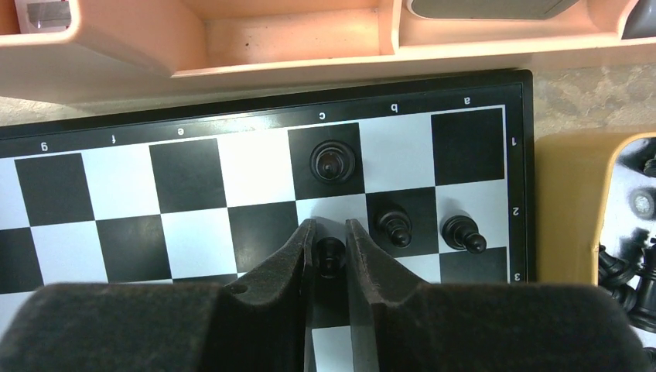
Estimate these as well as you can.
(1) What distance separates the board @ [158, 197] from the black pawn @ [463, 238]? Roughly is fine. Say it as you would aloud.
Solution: five inches
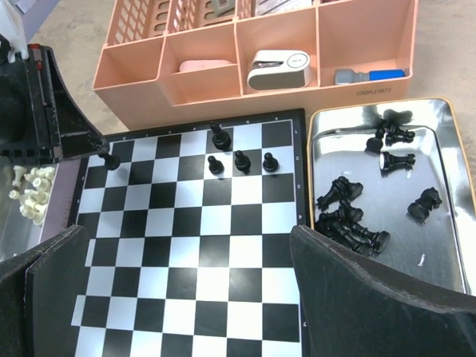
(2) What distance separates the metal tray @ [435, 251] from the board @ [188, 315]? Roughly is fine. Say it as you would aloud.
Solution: nine inches
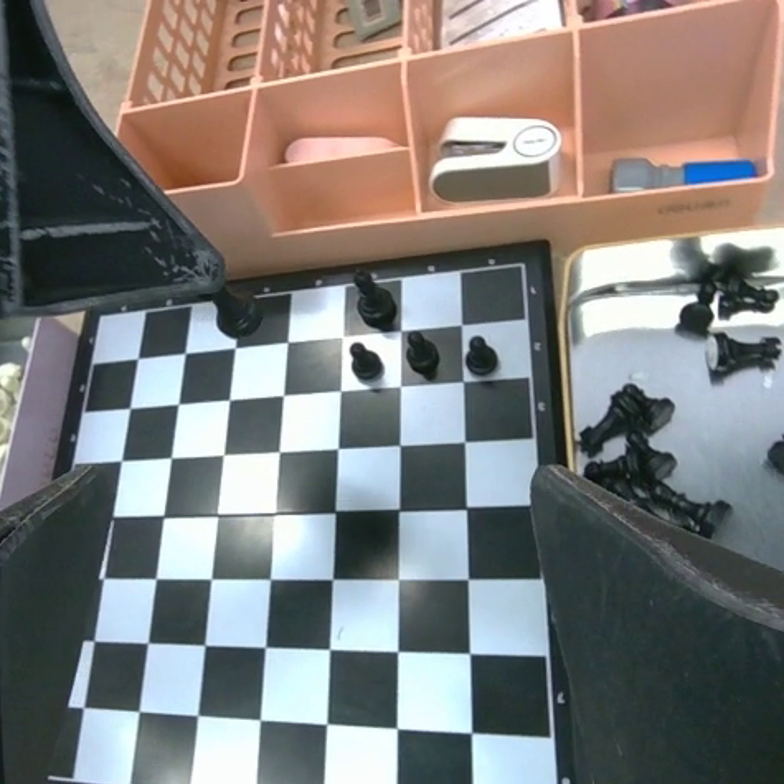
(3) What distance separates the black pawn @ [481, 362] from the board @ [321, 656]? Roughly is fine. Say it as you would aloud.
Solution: six inches
